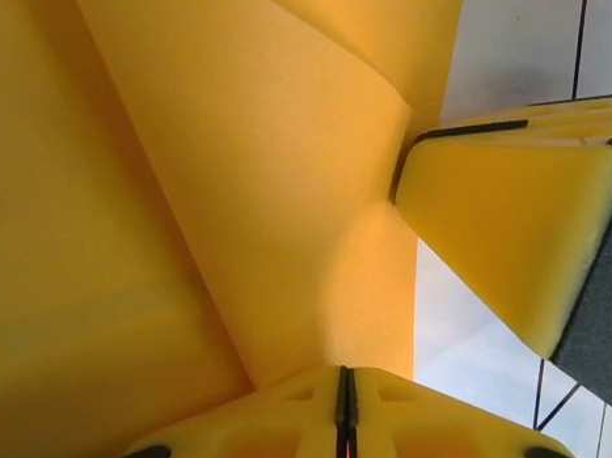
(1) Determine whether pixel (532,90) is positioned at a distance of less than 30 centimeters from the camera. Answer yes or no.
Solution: Yes
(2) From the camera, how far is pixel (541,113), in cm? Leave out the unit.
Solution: 10.7
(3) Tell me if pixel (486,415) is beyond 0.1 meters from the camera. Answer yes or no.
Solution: No
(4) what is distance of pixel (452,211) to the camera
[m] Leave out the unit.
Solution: 0.090
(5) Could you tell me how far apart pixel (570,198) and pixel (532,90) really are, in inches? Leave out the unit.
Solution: 3.1
